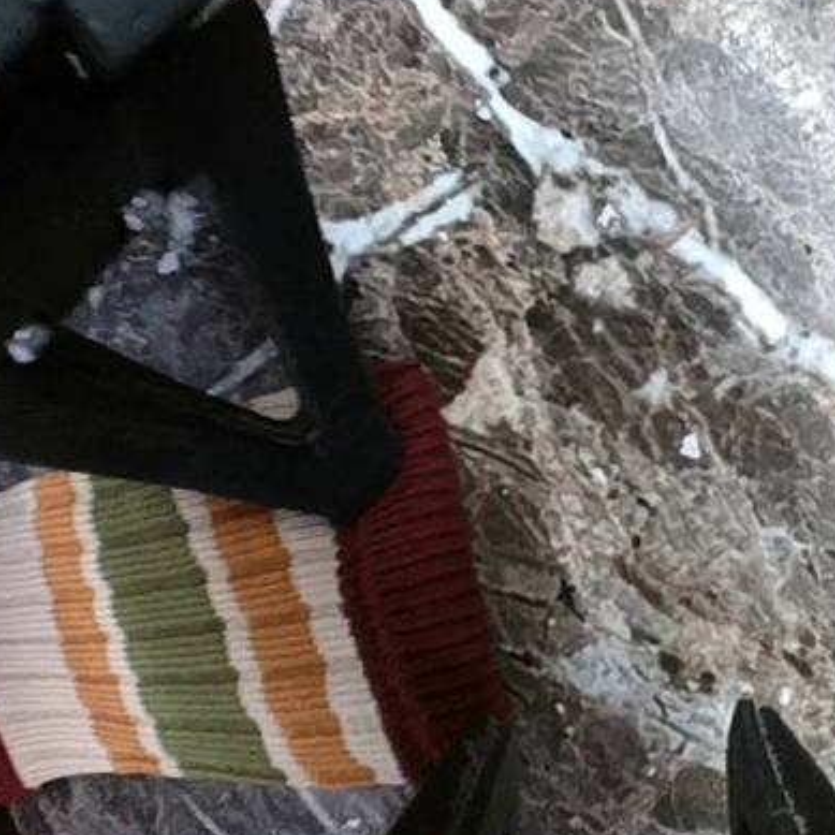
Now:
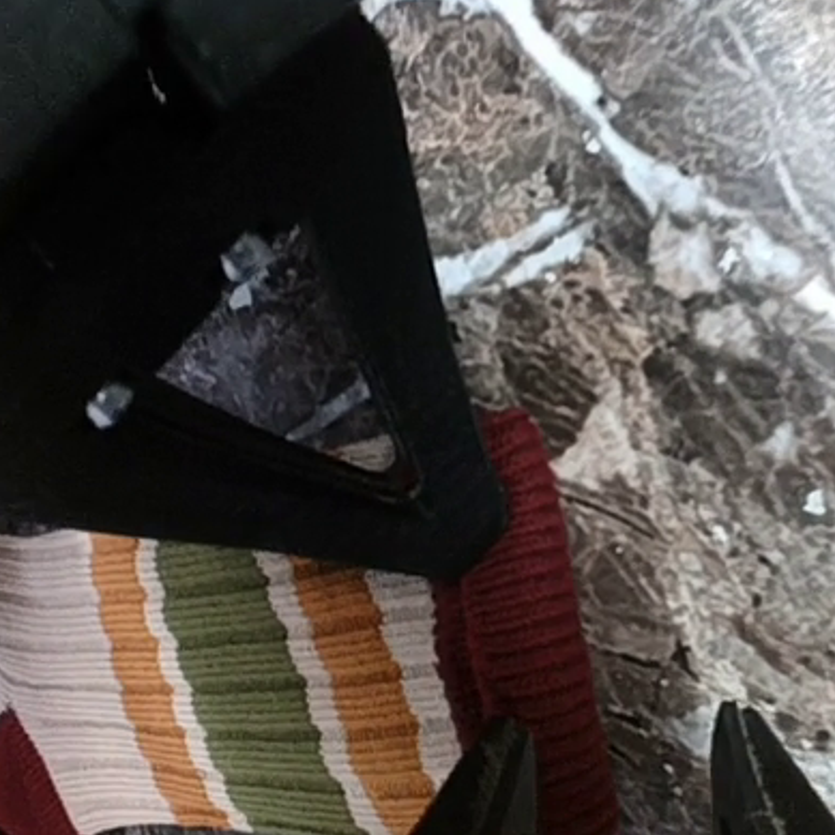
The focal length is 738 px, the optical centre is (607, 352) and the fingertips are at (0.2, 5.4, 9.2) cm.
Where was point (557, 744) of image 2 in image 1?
[450, 676]
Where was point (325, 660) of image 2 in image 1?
[240, 602]
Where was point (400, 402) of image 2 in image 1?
[293, 350]
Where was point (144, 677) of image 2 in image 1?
[82, 626]
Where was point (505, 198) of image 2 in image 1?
[403, 163]
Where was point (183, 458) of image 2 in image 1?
[90, 390]
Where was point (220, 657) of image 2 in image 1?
[148, 604]
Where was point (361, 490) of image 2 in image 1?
[263, 434]
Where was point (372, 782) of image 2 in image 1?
[285, 721]
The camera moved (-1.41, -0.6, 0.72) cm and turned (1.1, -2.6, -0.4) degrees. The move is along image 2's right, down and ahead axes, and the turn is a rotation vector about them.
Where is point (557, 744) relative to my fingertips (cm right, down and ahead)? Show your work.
Match in image 1: (450, 676)
Lens distortion: too large to triangulate
Estimated depth ≈ 10.5 cm
Right of the camera ≈ -0.8 cm
Down from the camera ≈ 6.2 cm
From the fingertips = (right, down, depth) − fingertips = (-0.8, 6.2, 10.5) − (0.2, 5.4, 9.2) = (-1.0, 0.8, 1.3) cm
Between the fingers? maybe
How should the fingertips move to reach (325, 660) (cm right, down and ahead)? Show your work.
Match in image 1: (240, 602)
Lens distortion: significant, but it mostly cancels in the depth
With the camera's turn undone = (240, 602) rotated by (-1.1, 2.6, 0.4) degrees = (277, 610)
Parallax in y = 610 − 660 = -50 px
Pixels from centre = 610 − 352 = 258 px
Depth = (focal length × move down − pixels from centre × move ahead) / parallax = (738 × (-0.6) − 258 × 0.72) / (-50) = (-442.8 − 185.76) / (-50) = -628.56 / (-50) = 12.6 cm
Right of the camera ≈ -5.4 cm
Down from the camera ≈ 5.9 cm
From the fingertips = (right, down, depth) − fingertips = (-5.4, 5.9, 12.6) − (0.2, 5.4, 9.2) = (-5.6, 0.5, 3.4) cm
Between the fingers? no
